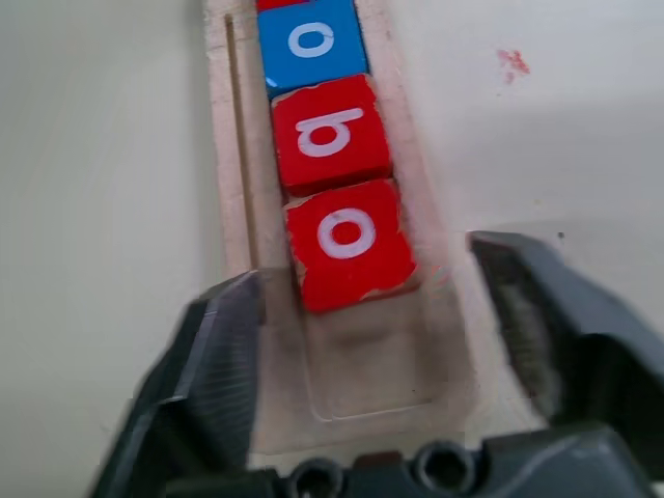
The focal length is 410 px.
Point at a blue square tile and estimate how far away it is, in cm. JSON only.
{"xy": [312, 46], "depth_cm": 12.4}
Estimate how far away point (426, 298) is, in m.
0.109
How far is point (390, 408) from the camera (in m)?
0.102
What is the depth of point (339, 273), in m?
0.104
